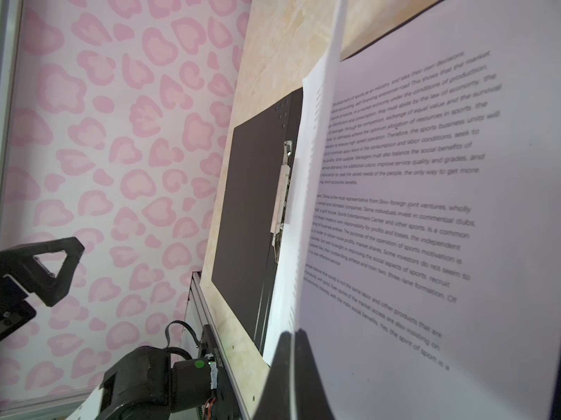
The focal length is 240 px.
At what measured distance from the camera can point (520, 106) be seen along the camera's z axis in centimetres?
10.2

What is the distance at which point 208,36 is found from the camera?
1.943 feet

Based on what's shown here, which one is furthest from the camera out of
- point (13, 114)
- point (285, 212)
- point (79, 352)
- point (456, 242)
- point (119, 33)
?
point (79, 352)

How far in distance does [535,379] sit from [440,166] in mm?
97

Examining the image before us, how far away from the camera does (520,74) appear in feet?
0.339

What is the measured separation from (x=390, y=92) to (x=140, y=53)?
1.946 feet

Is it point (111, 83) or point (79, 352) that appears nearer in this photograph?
point (111, 83)

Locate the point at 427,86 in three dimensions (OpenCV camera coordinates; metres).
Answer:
(0.092, -0.072, 0.143)

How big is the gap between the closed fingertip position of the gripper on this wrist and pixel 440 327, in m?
0.085

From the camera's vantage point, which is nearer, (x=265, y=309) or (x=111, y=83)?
(x=265, y=309)

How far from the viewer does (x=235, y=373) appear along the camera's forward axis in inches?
13.33

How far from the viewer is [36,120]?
0.489 metres

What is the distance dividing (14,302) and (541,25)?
0.429m

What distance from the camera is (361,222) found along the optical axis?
17.4 centimetres

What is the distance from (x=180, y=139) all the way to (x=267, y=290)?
1.547 ft

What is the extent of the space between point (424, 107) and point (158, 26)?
634 millimetres

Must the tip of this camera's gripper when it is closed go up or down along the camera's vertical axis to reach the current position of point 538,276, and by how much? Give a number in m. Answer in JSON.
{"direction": "up", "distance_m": 0.026}

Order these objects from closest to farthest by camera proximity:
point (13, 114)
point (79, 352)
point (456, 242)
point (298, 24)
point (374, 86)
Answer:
point (456, 242), point (374, 86), point (298, 24), point (13, 114), point (79, 352)

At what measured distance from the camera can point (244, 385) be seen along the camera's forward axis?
0.310m

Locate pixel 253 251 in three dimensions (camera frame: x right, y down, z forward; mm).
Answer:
(-37, 55, 340)

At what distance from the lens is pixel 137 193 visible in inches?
23.08

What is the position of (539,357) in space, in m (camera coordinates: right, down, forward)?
(0.102, 0.054, 0.087)

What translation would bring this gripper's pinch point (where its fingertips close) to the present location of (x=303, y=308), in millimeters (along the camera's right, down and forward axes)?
(19, 36, 125)

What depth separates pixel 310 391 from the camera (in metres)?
0.064

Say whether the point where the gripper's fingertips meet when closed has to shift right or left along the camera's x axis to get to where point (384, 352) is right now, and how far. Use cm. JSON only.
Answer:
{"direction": "right", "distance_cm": 6.2}

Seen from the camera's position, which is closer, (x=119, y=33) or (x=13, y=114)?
(x=13, y=114)

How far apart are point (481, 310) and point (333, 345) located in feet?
0.354
